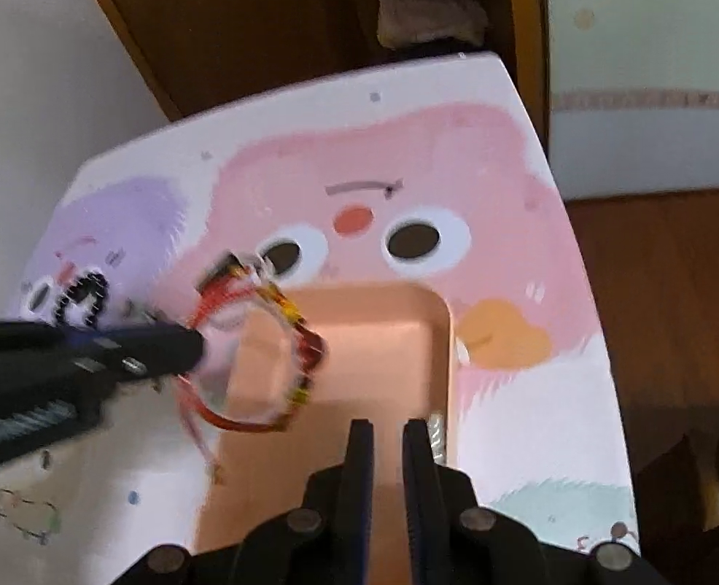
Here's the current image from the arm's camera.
[INFO] pixel <300, 518> to pixel <31, 214> straight line (centimetres): 128
[INFO] less depth (pixel <604, 223> vs pixel <300, 518>): pixel <300, 518>
[INFO] pixel <31, 214> camera range (centimetres): 97
[INFO] est. distance pixel <604, 223> to pixel <394, 548> (centimetres): 116
[INFO] pixel <273, 180> depth estimate (centimetres): 44
[INFO] pixel <394, 548> camera distance (centimetres): 21
